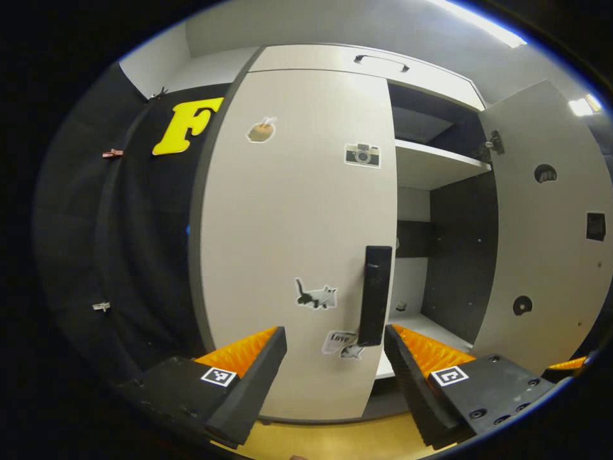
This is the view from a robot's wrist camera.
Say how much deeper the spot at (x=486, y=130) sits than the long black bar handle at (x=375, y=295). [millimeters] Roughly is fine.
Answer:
roughly 40 mm
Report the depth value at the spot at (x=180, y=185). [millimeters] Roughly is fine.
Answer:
roughly 612 mm
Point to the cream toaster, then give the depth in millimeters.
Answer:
I can't find the cream toaster in this picture.
